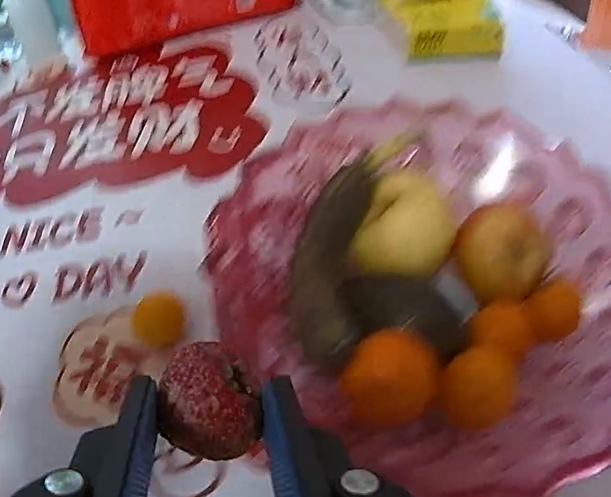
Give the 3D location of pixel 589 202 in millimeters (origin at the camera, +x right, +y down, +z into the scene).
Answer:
(200, -32, 296)

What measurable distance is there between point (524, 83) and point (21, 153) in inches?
22.00

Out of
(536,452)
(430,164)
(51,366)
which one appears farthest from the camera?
(430,164)

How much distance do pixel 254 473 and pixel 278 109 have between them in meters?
0.34

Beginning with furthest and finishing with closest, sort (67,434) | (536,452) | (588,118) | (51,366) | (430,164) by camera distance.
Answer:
1. (588,118)
2. (430,164)
3. (51,366)
4. (67,434)
5. (536,452)

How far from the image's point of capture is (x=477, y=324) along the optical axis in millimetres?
254

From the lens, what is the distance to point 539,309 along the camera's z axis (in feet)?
0.84

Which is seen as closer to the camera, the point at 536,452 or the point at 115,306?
the point at 536,452

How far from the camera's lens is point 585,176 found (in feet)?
0.98

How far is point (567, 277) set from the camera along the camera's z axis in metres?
0.29

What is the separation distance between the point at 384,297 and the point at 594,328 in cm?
13.9

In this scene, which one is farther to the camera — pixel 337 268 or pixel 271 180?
pixel 271 180

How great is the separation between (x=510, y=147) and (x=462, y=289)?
11.8cm

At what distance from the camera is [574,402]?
0.740 ft

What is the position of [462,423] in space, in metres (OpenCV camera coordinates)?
(0.081, 0.084, 0.223)

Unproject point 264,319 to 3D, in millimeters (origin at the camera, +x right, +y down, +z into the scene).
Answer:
(-21, 36, 248)

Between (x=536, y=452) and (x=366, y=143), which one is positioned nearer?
(x=536, y=452)

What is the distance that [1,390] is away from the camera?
0.874 ft

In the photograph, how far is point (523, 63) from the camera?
1.735ft

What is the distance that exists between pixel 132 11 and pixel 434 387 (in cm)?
53.6

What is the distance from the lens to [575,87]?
50.0 cm

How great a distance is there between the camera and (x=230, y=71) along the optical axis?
0.51 meters

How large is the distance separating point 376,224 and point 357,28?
40.5 centimetres
